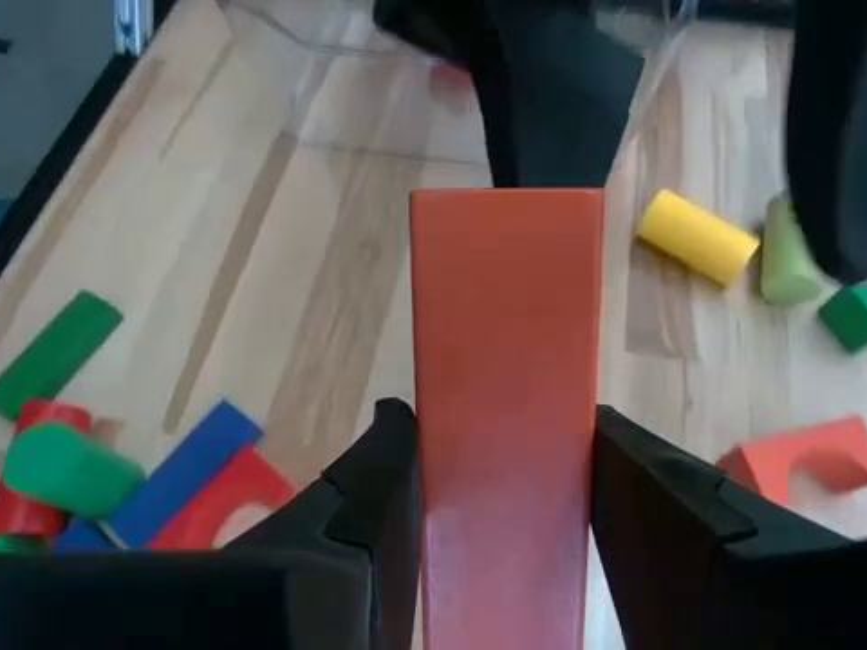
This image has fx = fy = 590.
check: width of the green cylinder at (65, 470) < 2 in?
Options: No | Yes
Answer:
Yes
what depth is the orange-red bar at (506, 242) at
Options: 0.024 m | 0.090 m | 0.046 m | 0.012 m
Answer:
0.090 m
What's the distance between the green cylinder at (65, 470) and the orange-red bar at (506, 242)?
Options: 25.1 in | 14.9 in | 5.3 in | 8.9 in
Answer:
8.9 in
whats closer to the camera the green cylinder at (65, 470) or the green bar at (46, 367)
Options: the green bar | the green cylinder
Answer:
the green cylinder
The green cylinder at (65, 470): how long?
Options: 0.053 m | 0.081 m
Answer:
0.053 m
